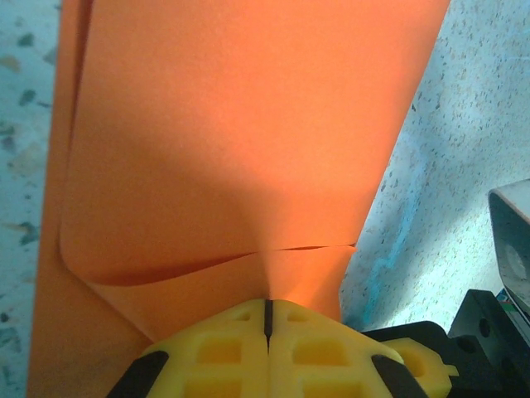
pre-approach TCP alignment for the orange paper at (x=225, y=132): Left 0.9 centimeters, up 5.4 centimeters
measured depth of the orange paper: 6.8 centimeters
